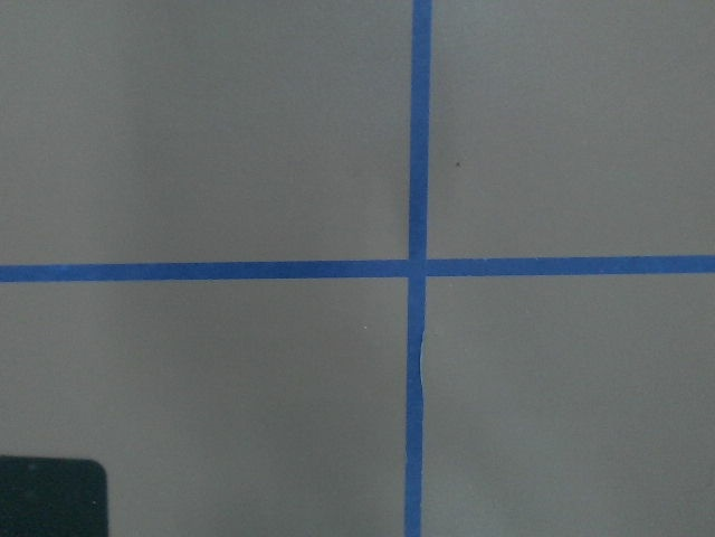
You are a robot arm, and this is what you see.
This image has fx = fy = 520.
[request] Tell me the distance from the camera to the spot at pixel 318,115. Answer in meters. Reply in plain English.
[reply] The depth is 0.280 m.
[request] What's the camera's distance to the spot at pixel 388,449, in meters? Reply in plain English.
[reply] The spot at pixel 388,449 sits about 0.305 m away.
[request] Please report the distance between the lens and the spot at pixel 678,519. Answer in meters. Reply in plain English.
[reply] Approximately 0.306 m.
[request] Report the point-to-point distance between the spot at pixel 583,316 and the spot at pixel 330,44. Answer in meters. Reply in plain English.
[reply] Roughly 0.205 m.
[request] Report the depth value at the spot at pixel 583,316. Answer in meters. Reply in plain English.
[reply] That's 0.291 m.
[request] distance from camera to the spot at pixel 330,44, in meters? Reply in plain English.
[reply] Its depth is about 0.275 m.
